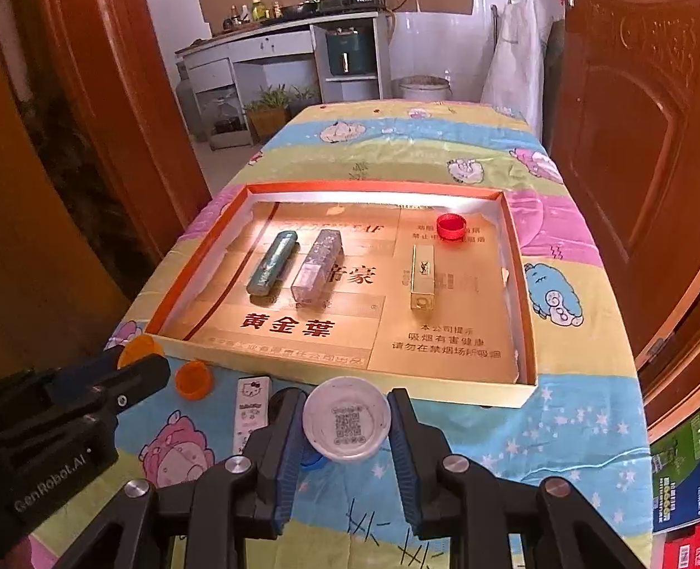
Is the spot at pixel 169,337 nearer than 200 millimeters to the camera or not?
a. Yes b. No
b
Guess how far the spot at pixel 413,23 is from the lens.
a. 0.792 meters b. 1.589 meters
b
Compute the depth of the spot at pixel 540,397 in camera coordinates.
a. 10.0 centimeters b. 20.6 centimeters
b
